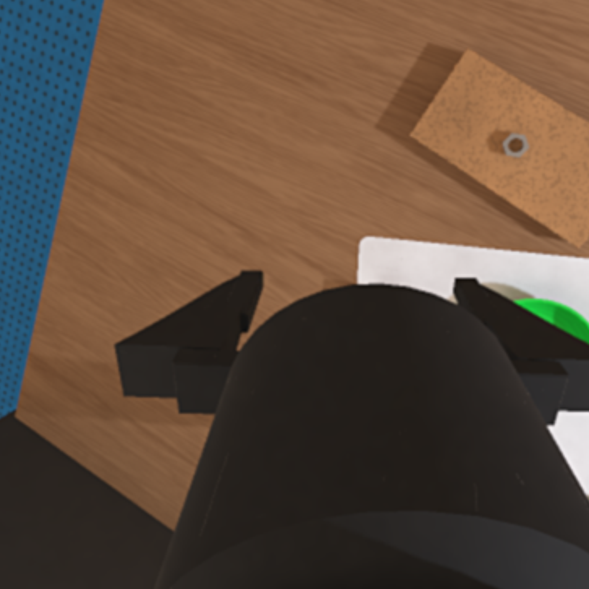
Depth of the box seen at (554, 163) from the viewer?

Roughly 35.5cm.

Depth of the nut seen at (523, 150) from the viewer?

Roughly 35.2cm.

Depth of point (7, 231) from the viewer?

Roughly 205.0cm.

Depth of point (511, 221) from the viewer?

Roughly 40.9cm.

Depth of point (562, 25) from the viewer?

Roughly 33.9cm.

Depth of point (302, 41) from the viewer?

Roughly 43.0cm.

